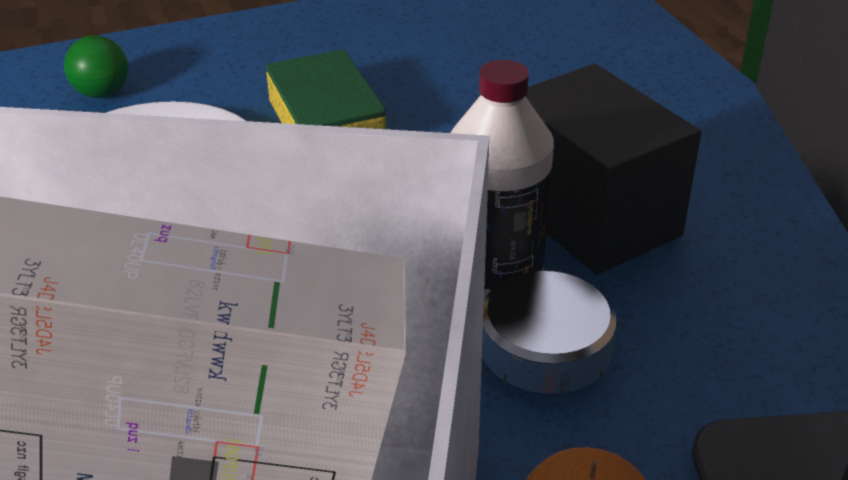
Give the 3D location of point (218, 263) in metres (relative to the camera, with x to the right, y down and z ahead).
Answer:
(-0.081, 0.009, 0.433)

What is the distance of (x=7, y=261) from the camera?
1.341 feet

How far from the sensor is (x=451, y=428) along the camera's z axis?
0.37 meters

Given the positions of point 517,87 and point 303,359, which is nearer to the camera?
point 303,359

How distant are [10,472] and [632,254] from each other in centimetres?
46.5

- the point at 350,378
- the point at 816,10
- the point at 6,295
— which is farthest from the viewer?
the point at 816,10

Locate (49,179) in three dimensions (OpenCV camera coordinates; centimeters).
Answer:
(-18.7, -3.0, 55.0)

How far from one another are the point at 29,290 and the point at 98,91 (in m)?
0.58

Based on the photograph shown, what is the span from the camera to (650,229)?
2.546 feet

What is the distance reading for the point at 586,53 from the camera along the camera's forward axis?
1020 millimetres

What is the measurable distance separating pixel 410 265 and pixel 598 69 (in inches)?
12.63

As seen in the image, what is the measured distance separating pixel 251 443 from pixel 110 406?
5.7cm

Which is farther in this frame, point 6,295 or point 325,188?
point 325,188

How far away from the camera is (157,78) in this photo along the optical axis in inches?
38.95

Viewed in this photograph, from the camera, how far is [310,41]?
1.04 metres

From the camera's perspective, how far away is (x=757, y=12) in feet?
5.36

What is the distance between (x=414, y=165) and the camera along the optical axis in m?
0.52
